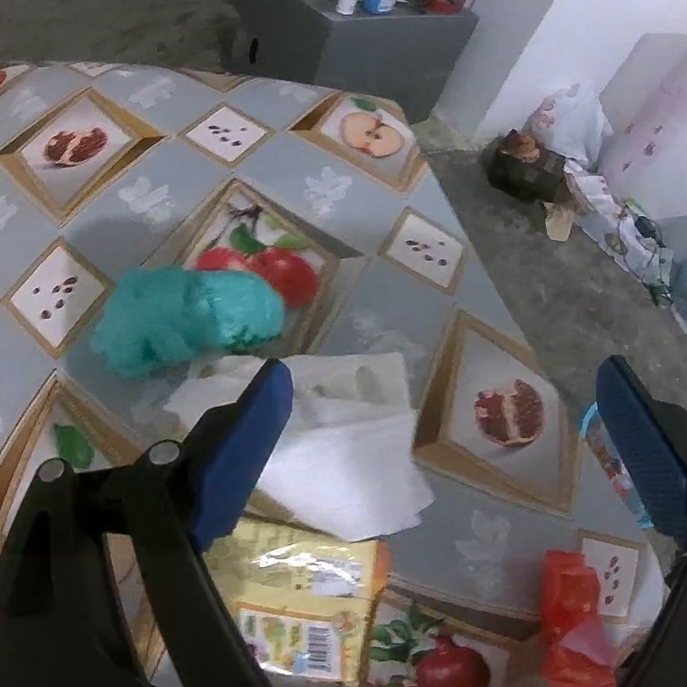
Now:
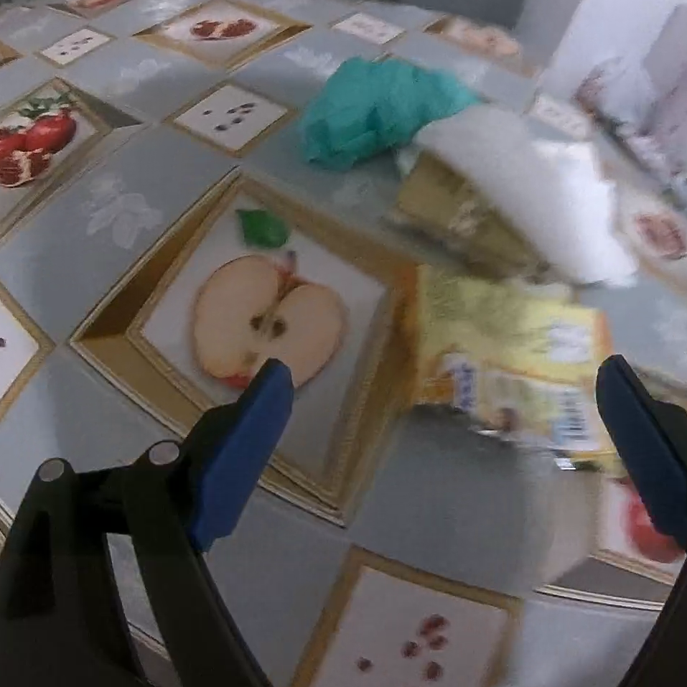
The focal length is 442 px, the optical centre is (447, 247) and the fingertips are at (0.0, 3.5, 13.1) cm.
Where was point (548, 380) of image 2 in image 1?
[302, 617]
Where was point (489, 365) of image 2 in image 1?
[242, 606]
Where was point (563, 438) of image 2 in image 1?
[303, 667]
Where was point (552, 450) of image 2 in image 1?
[290, 675]
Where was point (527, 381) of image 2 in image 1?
[279, 618]
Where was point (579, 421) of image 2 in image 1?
[323, 653]
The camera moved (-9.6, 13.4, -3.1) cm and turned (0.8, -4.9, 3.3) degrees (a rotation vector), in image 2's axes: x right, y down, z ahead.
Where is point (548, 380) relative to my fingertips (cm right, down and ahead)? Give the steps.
In image 1: (302, 617)
Lens distortion: too large to triangulate
Depth ~ 19.1 cm
Right of the camera ~ 4.6 cm
Down from the camera ~ 6.1 cm
Offset = (right, down, depth) - fingertips = (4.6, 6.1, 19.1) - (0.0, 3.5, 13.1) = (4.6, 2.6, 6.0) cm
Between the fingers? no
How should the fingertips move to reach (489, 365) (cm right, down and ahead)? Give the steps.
In image 1: (242, 606)
Lens distortion: too large to triangulate
Depth ~ 18.2 cm
Right of the camera ~ 1.8 cm
Down from the camera ~ 5.0 cm
Offset = (right, down, depth) - fingertips = (1.8, 5.0, 18.2) - (0.0, 3.5, 13.1) = (1.8, 1.5, 5.1) cm
Between the fingers? no
